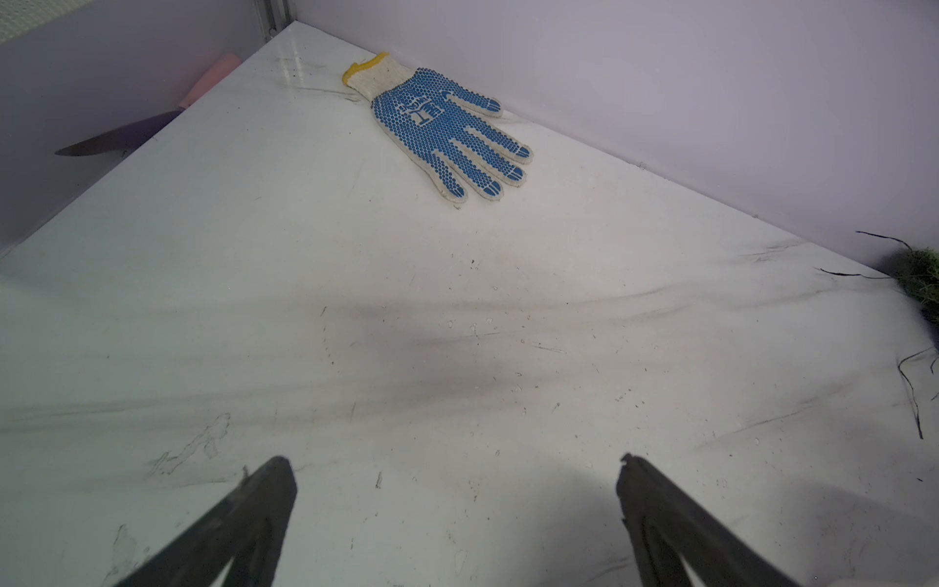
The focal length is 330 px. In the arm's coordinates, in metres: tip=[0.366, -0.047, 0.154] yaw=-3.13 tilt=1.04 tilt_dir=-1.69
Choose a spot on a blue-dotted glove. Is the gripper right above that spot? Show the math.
Blue-dotted glove: at (441, 128)
Spot straight below the gripper: (416, 494)
Offset right in the image ~ 0.001 m
Offset up in the image ~ 0.326 m
Image right, in the arm's axes = (cos(yaw), sin(yaw)) = (cos(-3.13), sin(-3.13)) = (-1.000, -0.012)
Image up, in the arm's axes = (-sin(yaw), cos(yaw)) = (0.012, -1.000)
Move = offset right * image right + offset up * image up = 0.001 * (-1.000, -0.012) + 0.326 * (0.012, -1.000) = (0.003, -0.326) m
Goal = tip + move = (0.366, -0.047) + (0.003, -0.326) = (0.369, -0.373) m
Distance to move = sqrt(0.003**2 + (-0.326)**2) = 0.326 m
Lined up (within 0.02 m)? 0.326 >= 0.02, so no
